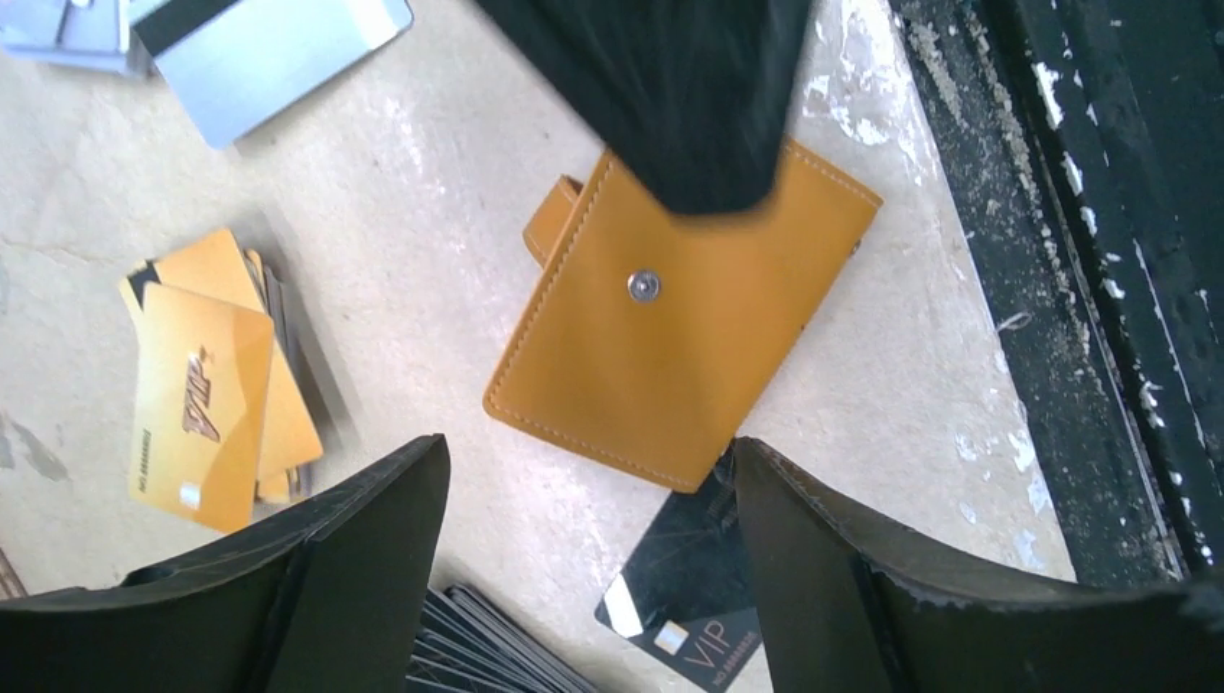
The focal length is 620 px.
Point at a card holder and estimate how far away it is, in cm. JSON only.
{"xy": [673, 302], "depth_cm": 17.3}
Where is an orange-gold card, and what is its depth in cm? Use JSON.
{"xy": [205, 338], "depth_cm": 21.7}
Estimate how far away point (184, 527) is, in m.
0.256
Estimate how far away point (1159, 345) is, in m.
0.173
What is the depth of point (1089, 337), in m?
0.180
